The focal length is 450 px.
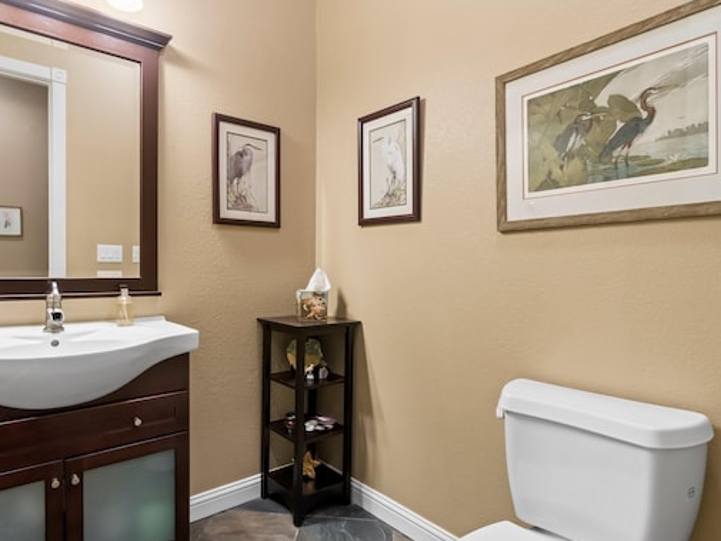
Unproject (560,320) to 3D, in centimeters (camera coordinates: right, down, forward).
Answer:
(59, 15, 140)

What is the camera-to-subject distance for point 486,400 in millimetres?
1587

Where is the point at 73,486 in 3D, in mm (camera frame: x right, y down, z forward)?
(-830, 623, 1245)

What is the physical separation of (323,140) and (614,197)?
54.5 inches

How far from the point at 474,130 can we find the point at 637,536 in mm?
1234

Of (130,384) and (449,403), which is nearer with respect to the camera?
(130,384)

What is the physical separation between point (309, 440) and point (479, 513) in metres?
0.70

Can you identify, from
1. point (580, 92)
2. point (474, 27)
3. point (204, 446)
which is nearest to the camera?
point (580, 92)

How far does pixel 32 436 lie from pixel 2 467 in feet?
0.32

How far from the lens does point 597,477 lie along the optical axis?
1124 mm

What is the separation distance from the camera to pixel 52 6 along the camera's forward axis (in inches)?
58.8

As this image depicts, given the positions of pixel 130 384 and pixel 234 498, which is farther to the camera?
pixel 234 498

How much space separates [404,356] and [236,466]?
939mm

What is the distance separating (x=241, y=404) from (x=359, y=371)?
56cm

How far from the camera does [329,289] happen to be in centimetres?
212

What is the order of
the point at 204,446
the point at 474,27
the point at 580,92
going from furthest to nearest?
1. the point at 204,446
2. the point at 474,27
3. the point at 580,92

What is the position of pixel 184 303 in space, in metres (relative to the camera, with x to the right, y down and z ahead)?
(-0.74, 0.14, 1.85)

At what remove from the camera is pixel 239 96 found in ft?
6.57

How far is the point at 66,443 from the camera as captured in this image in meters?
1.23

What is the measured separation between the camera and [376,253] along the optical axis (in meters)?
1.98

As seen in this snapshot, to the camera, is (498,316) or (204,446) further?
(204,446)

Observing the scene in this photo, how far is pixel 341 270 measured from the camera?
215 centimetres

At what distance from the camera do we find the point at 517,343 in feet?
4.92
